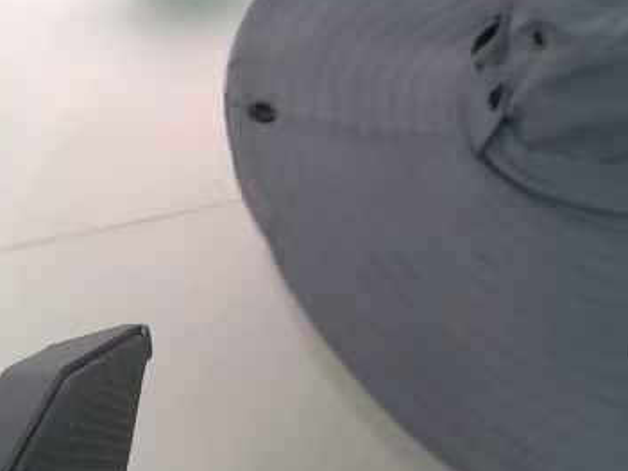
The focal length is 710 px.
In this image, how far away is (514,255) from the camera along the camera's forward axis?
0.794 ft

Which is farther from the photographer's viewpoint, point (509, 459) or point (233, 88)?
point (233, 88)

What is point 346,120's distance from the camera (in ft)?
0.92

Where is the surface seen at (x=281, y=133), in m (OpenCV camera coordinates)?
(-0.012, -0.038, 0.270)

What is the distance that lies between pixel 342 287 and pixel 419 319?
2.7cm

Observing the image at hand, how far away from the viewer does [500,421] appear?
0.20m

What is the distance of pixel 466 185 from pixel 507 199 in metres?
0.02

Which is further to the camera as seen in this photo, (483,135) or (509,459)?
(483,135)

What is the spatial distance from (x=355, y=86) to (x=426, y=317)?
112 millimetres

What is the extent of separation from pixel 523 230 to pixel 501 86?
5.7 centimetres

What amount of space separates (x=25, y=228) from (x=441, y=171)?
0.25 m

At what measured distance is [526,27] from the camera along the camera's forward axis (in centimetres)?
24.5

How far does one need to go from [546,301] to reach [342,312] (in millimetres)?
68

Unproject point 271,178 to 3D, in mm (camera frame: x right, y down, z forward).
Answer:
(-15, -20, 256)

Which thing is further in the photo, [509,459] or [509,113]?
[509,113]

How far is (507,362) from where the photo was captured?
21.3 centimetres

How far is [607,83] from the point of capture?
8.87 inches

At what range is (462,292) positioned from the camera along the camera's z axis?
0.23 meters

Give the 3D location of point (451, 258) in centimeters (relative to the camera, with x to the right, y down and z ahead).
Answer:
(4.7, 0.8, 24.2)

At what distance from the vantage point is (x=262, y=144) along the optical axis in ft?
0.87

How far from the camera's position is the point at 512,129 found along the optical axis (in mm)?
262
